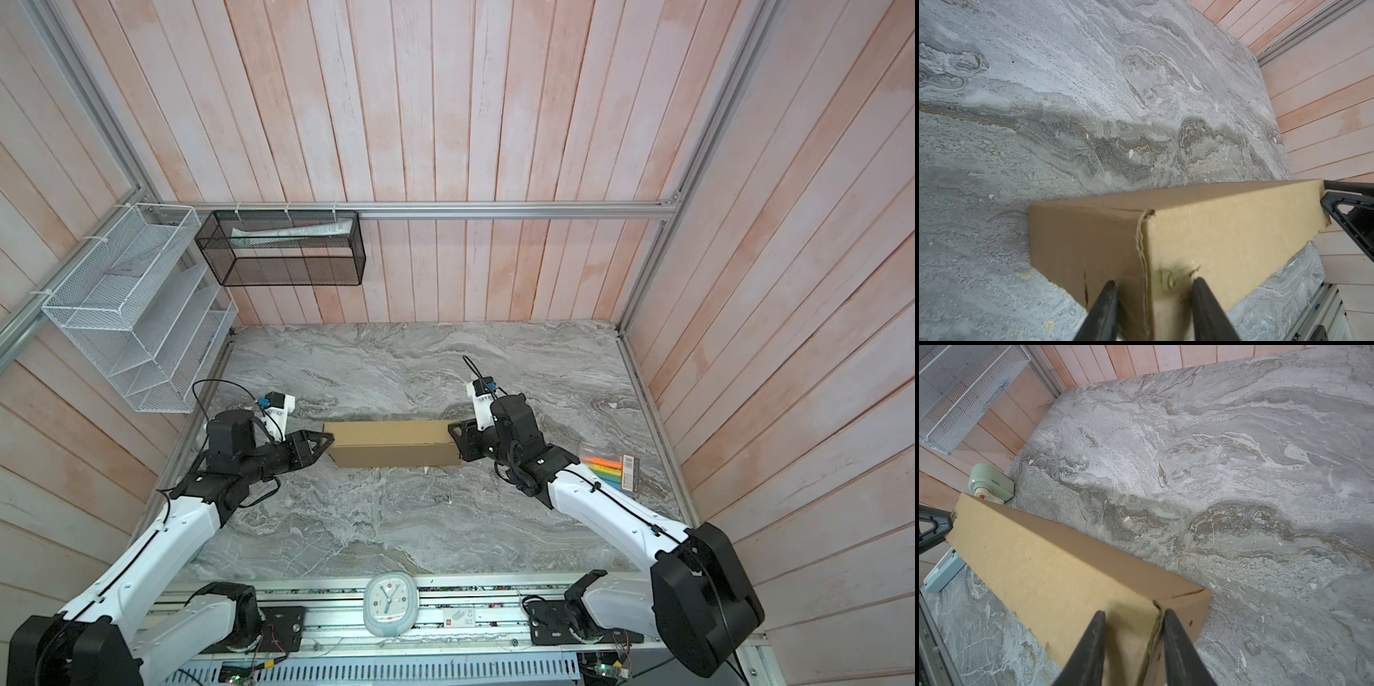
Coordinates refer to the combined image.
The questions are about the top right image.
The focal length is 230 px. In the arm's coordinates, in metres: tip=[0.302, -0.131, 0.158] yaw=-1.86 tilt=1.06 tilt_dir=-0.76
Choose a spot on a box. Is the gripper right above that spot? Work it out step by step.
Box: pixel (1222, 235)
Spot straight below the gripper: (1153, 293)
Error right in the picture: about 0.035 m
Error up in the picture: about 0.023 m
Picture right, in the arm's axes = (cos(yaw), sin(yaw)) = (cos(-1.86), sin(-1.86)) = (-0.285, -0.958)
Picture up, in the arm's axes = (-sin(yaw), cos(yaw)) = (0.958, -0.285)
Move = error right * picture right + error up * picture up = 0.035 * (-0.285, -0.958) + 0.023 * (0.958, -0.285) = (0.012, -0.040) m
Target = tip + move = (0.302, -0.131) + (0.012, -0.040) = (0.314, -0.171) m
Length of the move = sqrt(0.012^2 + (-0.040)^2) = 0.042 m
Lined up (within 0.02 m)? 0.042 >= 0.02, so no
